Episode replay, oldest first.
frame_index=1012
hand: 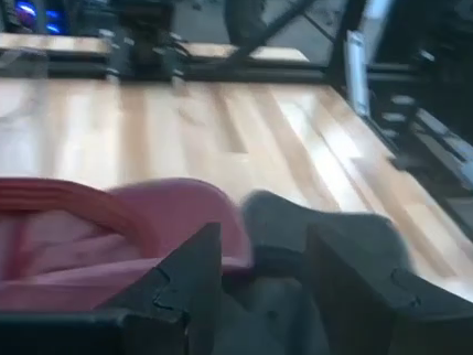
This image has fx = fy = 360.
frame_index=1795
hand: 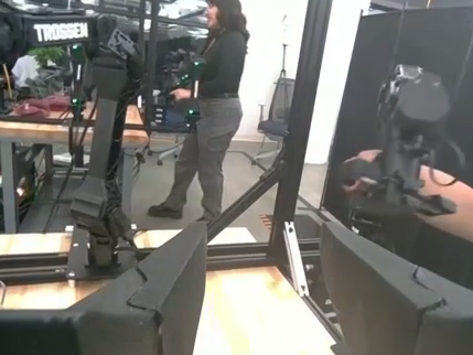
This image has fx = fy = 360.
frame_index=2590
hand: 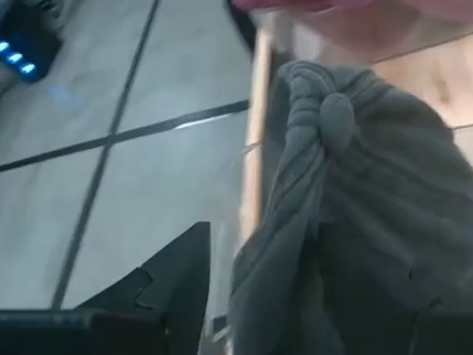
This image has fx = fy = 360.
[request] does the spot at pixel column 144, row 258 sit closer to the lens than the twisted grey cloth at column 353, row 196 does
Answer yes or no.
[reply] No.
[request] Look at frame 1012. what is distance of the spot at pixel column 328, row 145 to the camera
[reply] About 54.2 cm.
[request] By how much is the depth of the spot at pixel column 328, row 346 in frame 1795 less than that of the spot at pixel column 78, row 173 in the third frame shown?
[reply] 153.5 cm.
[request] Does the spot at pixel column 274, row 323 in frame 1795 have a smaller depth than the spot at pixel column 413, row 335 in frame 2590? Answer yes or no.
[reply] No.
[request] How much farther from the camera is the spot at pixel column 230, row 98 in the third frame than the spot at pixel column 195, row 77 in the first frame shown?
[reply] 116.6 cm.
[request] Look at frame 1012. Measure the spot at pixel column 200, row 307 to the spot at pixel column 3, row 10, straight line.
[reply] About 267.4 cm.
